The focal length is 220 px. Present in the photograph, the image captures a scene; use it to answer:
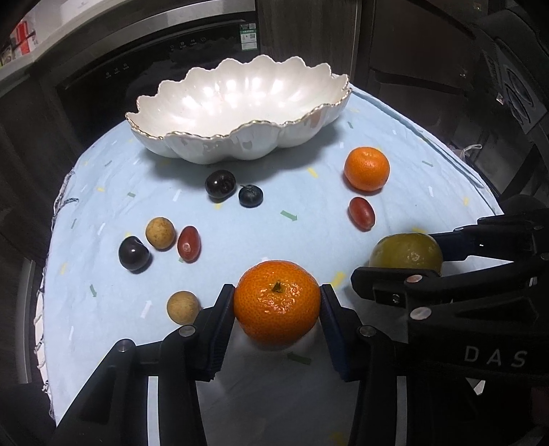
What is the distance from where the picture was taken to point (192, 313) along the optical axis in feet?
0.41

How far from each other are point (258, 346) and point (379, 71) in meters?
0.77

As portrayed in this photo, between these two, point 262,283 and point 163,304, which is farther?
point 163,304

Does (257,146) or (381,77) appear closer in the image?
(257,146)

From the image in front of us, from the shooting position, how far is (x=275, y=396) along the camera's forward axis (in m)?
0.10

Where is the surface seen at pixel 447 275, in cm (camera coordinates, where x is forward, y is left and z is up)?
(13.8, -14.4, -4.1)

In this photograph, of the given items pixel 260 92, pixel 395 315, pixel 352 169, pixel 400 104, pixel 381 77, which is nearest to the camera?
pixel 395 315

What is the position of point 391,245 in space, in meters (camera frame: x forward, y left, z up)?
(0.108, -0.063, -0.011)

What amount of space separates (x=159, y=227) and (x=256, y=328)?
11.5 cm

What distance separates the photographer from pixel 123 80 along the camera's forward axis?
1.292 feet

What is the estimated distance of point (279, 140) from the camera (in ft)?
0.61

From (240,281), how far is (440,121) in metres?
1.14

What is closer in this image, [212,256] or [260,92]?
[212,256]

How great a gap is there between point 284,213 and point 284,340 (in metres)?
0.11

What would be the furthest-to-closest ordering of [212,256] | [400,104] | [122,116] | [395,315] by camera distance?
[400,104], [122,116], [212,256], [395,315]

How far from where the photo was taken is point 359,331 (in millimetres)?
73

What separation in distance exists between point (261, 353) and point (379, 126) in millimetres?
307

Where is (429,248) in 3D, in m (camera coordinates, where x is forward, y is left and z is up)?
(0.097, -0.083, -0.013)

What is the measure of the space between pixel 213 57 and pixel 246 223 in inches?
21.34

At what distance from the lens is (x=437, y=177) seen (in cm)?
20.5

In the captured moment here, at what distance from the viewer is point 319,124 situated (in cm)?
18.6

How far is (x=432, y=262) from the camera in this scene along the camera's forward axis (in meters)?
0.09

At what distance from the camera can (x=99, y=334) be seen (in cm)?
12.0
